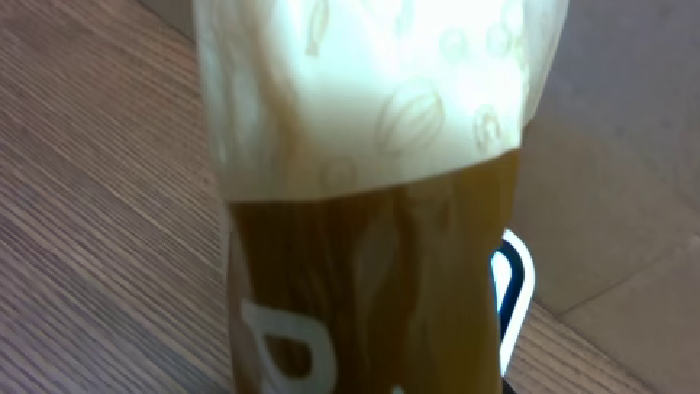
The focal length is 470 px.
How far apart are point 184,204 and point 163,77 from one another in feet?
0.330

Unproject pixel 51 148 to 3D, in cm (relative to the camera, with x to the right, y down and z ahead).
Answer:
(-16.7, -2.7, 27.6)

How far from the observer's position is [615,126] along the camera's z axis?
21.6 cm

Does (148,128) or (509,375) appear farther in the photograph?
(148,128)

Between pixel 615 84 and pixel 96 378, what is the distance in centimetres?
27.2

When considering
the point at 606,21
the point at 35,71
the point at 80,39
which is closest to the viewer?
the point at 606,21

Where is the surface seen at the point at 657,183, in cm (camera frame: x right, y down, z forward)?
(15.3, -0.7, 22.1)

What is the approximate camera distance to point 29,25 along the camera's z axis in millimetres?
317

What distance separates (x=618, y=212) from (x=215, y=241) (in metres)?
0.224

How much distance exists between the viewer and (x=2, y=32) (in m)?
0.308

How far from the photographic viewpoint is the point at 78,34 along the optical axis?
1.066ft

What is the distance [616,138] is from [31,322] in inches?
11.42

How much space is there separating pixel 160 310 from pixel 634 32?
257mm

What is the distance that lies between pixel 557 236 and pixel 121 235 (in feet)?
0.815

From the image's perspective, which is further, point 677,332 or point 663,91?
point 677,332

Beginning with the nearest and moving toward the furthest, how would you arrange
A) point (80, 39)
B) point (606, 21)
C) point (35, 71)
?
point (606, 21)
point (35, 71)
point (80, 39)

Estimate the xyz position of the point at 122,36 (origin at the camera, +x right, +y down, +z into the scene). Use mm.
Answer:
(-156, -110, 334)

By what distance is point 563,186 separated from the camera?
0.833 feet

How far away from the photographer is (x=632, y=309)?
27.7 cm

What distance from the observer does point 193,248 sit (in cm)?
26.8

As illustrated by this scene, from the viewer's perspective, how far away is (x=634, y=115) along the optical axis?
0.208m

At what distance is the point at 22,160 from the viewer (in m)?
0.268

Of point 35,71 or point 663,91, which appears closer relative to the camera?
point 663,91
